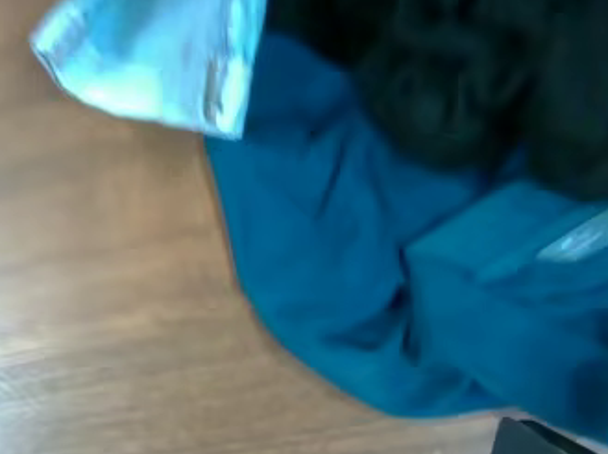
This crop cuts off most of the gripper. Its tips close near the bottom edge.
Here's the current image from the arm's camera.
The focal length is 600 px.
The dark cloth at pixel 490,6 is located 261 mm from the end effector's fingertips.
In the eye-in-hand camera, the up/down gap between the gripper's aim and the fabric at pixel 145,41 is 22 mm up.
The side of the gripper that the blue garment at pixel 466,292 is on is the right.
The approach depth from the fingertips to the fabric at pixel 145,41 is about 302 mm.
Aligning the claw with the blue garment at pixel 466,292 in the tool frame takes 123 mm right and 82 mm down.
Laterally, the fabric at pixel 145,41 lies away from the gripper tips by 45 mm left.
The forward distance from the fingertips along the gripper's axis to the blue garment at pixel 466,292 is 185 mm.
